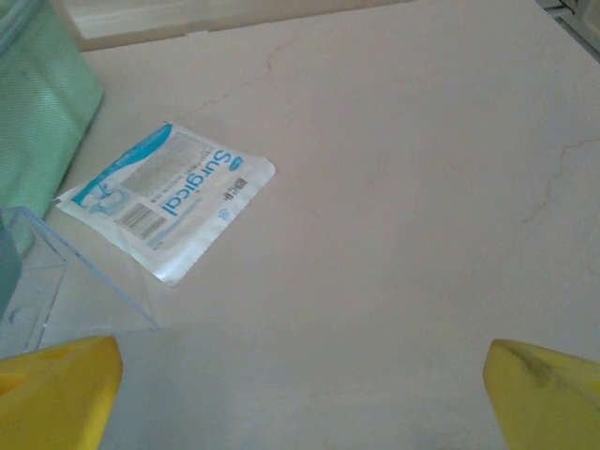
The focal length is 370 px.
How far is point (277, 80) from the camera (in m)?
0.304
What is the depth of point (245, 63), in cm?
32.4
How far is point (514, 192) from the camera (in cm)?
21.3
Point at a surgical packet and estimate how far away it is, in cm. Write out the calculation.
Position in the image: (173, 191)
Edges: (114, 243), (208, 139)
Apparent size = √((208 − 114)² + (243 − 139)²) = 140 px
True size ≈ 9.6 cm
Distance from the camera = focal length × true size ÷ apparent size = 370 × 9.6 ÷ 140 = 25.4 cm
